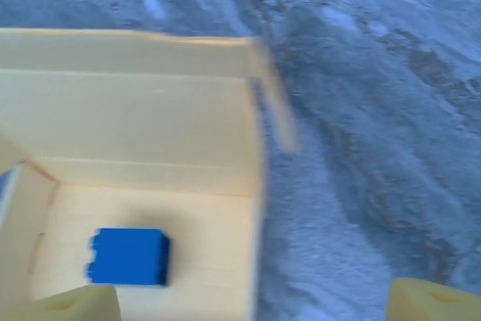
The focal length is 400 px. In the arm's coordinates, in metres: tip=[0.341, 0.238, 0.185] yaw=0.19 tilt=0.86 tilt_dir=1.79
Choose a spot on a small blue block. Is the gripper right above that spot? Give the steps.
Small blue block: pixel (132, 256)
Where the gripper would land: (262, 316)
Gap right in the picture ≈ -0.074 m
Gap up in the picture ≈ 0.033 m
Picture right, in the arm's axes = (cos(yaw), sin(yaw)) = (cos(0.19), sin(0.19)) = (0.982, 0.189)
Picture up, in the arm's axes = (-sin(yaw), cos(yaw)) = (-0.189, 0.982)
Move = gap right × picture right + gap up × picture up = -0.074 × (0.982, 0.189) + 0.033 × (-0.189, 0.982) = (-0.079, 0.018) m
Target = tip + move = (0.341, 0.238) + (-0.079, 0.018) = (0.262, 0.256) m
Length of the move = √((-0.079)² + 0.018²) = 0.081 m
Lined up (within 0.02 m)? 0.081 ≥ 0.02, so no
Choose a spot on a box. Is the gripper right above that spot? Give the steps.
Box: pixel (121, 128)
Where the gripper would land: (262, 316)
Gap right in the picture ≈ -0.065 m
Gap up in the picture ≈ 0.083 m
Picture right, in the arm's axes = (cos(yaw), sin(yaw)) = (cos(0.19), sin(0.19)) = (0.982, 0.189)
Picture up, in the arm's axes = (-sin(yaw), cos(yaw)) = (-0.189, 0.982)
Move = gap right × picture right + gap up × picture up = -0.065 × (0.982, 0.189) + 0.083 × (-0.189, 0.982) = (-0.080, 0.069) m
Target = tip + move = (0.341, 0.238) + (-0.080, 0.069) = (0.261, 0.307) m
Length of the move = √((-0.080)² + 0.069²) = 0.106 m
Lined up (within 0.02 m)? 0.106 ≥ 0.02, so no
